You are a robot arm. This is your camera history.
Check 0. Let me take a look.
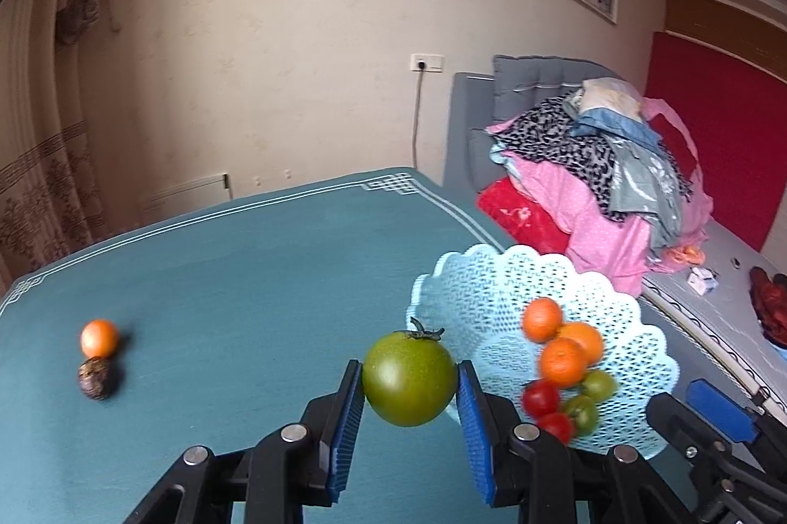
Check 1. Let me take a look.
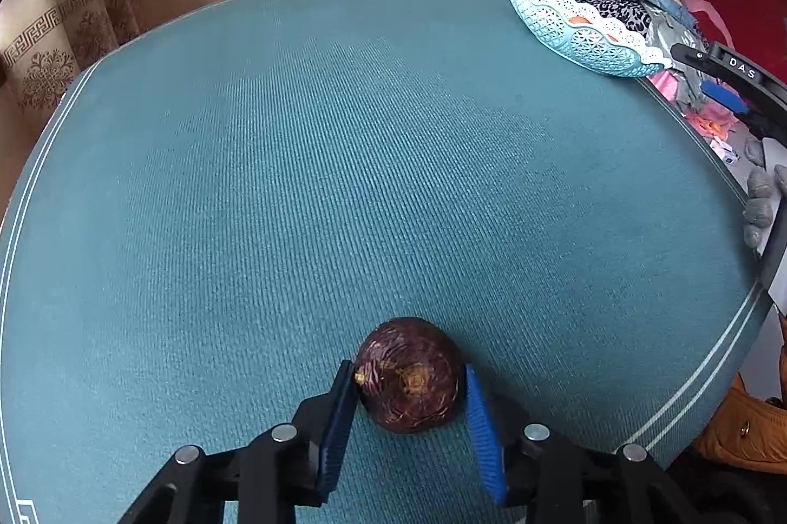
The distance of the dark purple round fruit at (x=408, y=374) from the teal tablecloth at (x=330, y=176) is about 4 inches.
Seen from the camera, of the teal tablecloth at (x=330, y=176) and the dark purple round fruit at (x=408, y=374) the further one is the teal tablecloth.
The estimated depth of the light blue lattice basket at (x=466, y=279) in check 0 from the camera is 11 inches.
